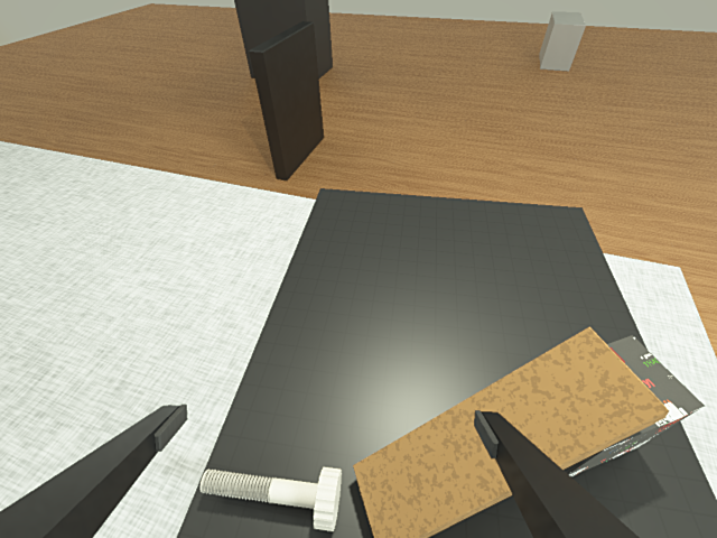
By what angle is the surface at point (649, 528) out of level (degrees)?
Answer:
approx. 0 deg
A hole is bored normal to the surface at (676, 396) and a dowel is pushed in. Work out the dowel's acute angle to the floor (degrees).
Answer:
approx. 90 deg
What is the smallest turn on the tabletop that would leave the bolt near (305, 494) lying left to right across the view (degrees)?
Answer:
approx. 7 deg
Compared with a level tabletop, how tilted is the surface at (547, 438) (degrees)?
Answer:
approx. 32 deg
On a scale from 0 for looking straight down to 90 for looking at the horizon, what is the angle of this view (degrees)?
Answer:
approx. 44 deg
